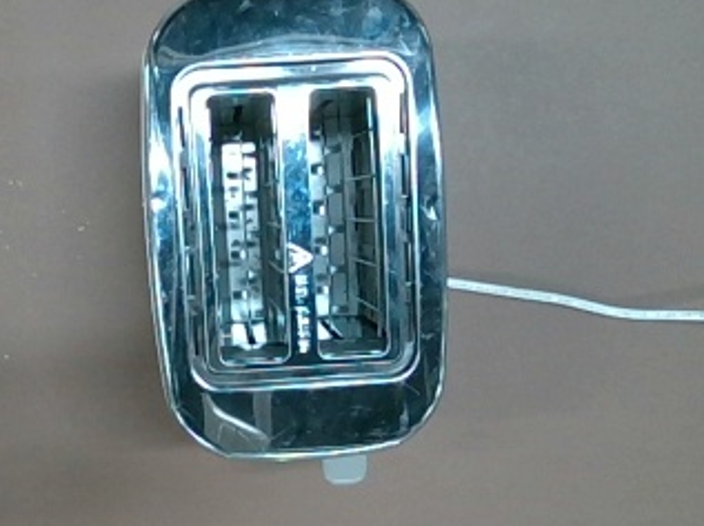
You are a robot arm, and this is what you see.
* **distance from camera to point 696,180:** 66.9 centimetres
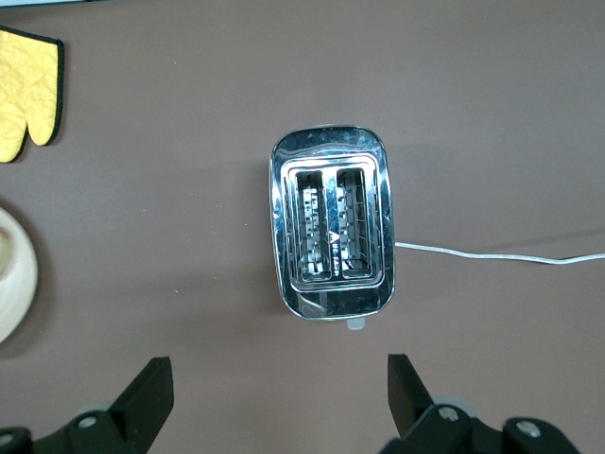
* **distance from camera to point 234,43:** 63.1 centimetres
